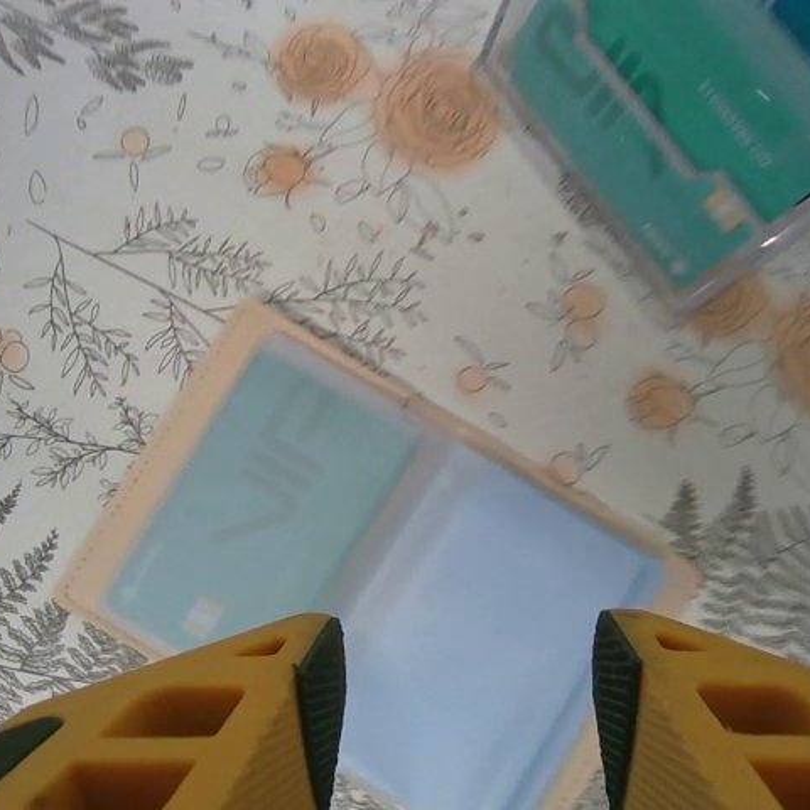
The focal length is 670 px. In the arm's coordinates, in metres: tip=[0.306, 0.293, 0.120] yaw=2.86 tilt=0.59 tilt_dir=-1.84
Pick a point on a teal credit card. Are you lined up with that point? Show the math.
Teal credit card: at (253, 496)
Where the gripper would land: (472, 566)
Offset right in the picture ≈ -0.064 m
Offset up in the picture ≈ 0.021 m
Picture right, in the arm's axes = (cos(yaw), sin(yaw)) = (cos(2.86), sin(2.86)) = (-0.961, 0.278)
Picture up, in the arm's axes = (-sin(yaw), cos(yaw)) = (-0.278, -0.961)
Move = offset right × picture right + offset up × picture up = -0.064 × (-0.961, 0.278) + 0.021 × (-0.278, -0.961) = (0.056, -0.038) m
Goal = tip + move = (0.306, 0.293) + (0.056, -0.038) = (0.362, 0.255) m
Distance to move = √(0.056² + (-0.038)²) = 0.068 m
Lined up (within 0.02 m)? 0.068 ≥ 0.02, so no
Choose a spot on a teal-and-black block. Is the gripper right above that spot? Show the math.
Teal-and-black block: at (718, 127)
Where the gripper would land: (472, 566)
Offset right in the picture ≈ 0.062 m
Offset up in the picture ≈ 0.112 m
Picture right, in the arm's axes = (cos(yaw), sin(yaw)) = (cos(2.86), sin(2.86)) = (-0.961, 0.278)
Picture up, in the arm's axes = (-sin(yaw), cos(yaw)) = (-0.278, -0.961)
Move = offset right × picture right + offset up × picture up = 0.062 × (-0.961, 0.278) + 0.112 × (-0.278, -0.961) = (-0.091, -0.090) m
Goal = tip + move = (0.306, 0.293) + (-0.091, -0.090) = (0.215, 0.203) m
Distance to move = √((-0.091)² + (-0.090)²) = 0.128 m
Lined up (within 0.02 m)? 0.128 ≥ 0.02, so no
